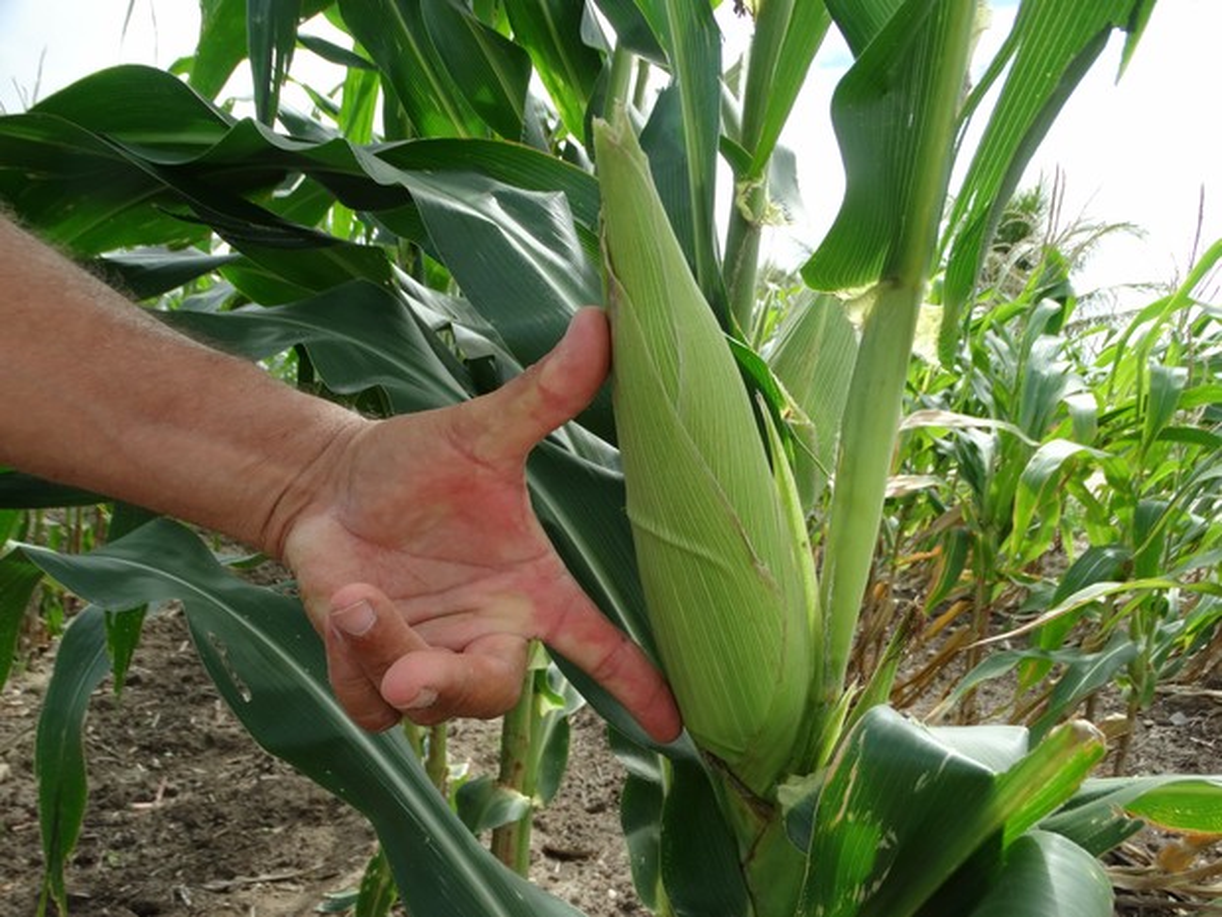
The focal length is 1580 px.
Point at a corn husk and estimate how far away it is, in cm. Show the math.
Pixel: (702, 495)
Opposite edges: (619, 123), (773, 785)
Span in pixels = √((773 − 619)² + (785 − 123)²) = 680 px
Actual span ≈ 27.0 cm
Depth = focal length × actual span / span in pixels = 1580 × 27.0 / 680 = 62.7 cm
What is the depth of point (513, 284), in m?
0.74
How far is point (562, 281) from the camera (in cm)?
76.3
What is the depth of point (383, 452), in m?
0.70
